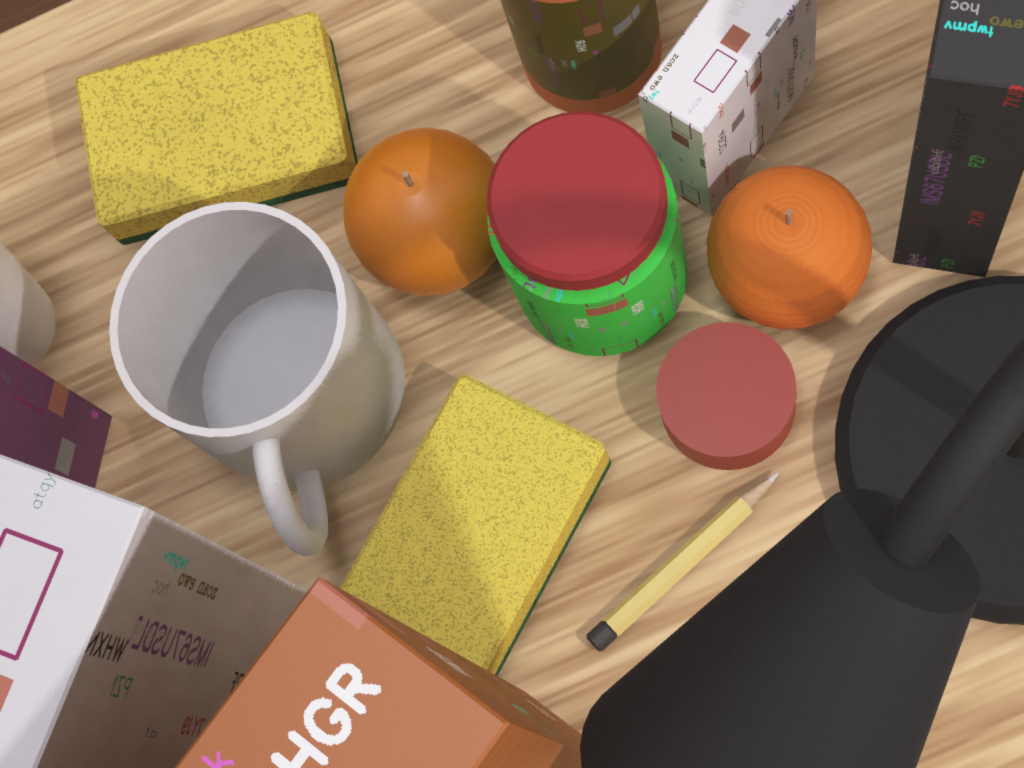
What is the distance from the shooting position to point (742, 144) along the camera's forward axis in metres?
0.662

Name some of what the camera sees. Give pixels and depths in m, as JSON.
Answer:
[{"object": "box", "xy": [727, 91], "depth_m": 0.607}]

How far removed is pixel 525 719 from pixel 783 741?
0.213ft

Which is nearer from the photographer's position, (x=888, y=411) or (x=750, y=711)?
(x=750, y=711)

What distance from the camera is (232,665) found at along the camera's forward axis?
0.500 metres

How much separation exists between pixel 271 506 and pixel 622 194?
0.540ft

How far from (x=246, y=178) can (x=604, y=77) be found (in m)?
0.151

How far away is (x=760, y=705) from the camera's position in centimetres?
38.9

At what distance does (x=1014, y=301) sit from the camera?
0.642 m

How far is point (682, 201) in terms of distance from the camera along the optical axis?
27.22 inches

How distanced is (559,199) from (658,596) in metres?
0.158

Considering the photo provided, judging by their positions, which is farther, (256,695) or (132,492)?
(132,492)

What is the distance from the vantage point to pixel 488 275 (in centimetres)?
69.6

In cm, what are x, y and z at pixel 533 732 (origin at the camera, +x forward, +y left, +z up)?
(38.1, -0.5, -7.8)

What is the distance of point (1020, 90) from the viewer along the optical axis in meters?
0.502

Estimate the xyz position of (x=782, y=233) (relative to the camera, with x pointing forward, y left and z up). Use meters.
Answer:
(0.622, -0.099, 0.055)

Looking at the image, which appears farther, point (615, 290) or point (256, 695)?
point (615, 290)

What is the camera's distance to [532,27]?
639 mm
